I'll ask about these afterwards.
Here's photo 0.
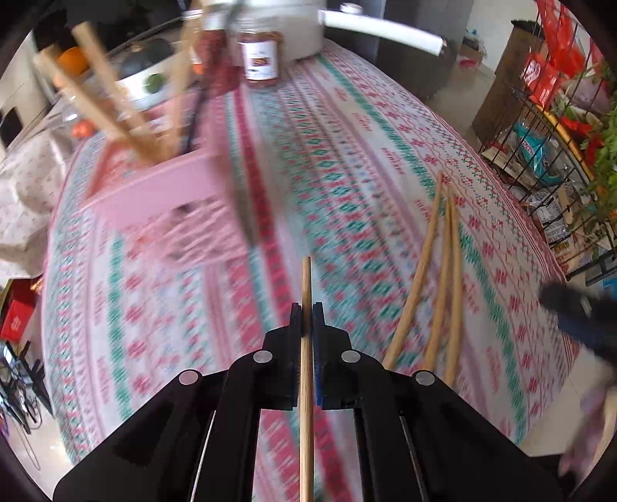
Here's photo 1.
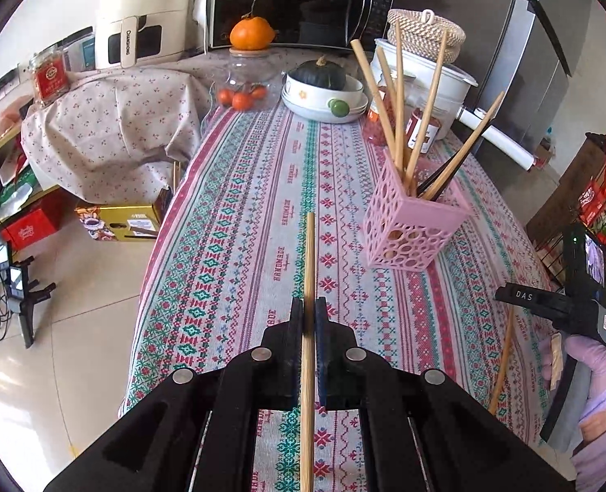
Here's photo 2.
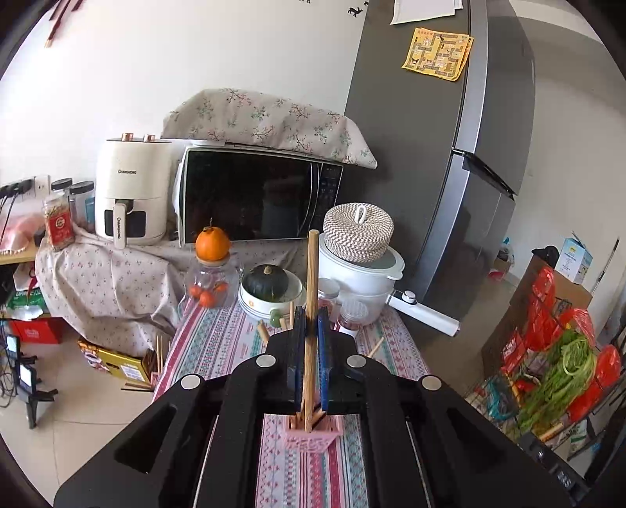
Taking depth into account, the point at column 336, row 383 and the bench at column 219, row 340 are 47.6 centimetres apart.
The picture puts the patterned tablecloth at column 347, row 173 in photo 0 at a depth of 21.0 centimetres.
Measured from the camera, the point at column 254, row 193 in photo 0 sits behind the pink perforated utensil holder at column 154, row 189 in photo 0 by 10.2 centimetres.
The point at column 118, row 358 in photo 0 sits 13.3 centimetres from the camera.
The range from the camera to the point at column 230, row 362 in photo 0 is 14.1 centimetres.
